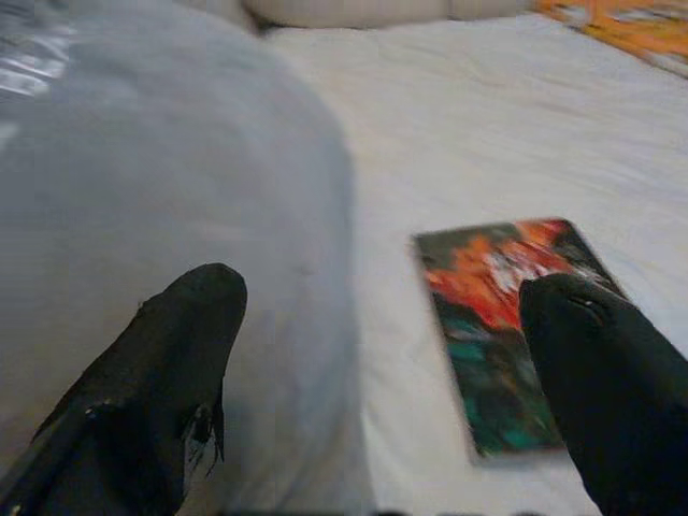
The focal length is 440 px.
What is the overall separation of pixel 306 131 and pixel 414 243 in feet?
0.525

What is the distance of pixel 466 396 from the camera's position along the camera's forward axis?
11.49 inches

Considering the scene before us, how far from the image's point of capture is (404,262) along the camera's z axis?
15.98 inches

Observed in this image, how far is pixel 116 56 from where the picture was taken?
22.8 cm

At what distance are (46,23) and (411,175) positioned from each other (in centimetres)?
37.5

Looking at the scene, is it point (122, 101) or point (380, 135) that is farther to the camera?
point (380, 135)

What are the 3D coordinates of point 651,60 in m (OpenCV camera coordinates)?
(0.566, -0.370, 0.818)

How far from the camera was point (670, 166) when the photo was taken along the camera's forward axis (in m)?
0.536

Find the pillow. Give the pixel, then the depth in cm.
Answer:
(161,194), 18.4 cm

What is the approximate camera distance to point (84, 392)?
6.1cm

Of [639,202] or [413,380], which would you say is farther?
[639,202]

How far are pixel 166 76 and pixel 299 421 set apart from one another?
19.1 centimetres

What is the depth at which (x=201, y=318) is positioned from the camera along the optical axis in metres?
0.077

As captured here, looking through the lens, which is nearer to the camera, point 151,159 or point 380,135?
point 151,159

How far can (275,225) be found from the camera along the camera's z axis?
21.9 centimetres

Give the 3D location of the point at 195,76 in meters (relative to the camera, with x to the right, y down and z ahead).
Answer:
(-0.089, -0.105, 0.253)

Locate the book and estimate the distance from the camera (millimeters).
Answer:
(489,311), 345 millimeters

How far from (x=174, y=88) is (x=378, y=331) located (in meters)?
0.220

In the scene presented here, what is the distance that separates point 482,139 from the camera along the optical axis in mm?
597
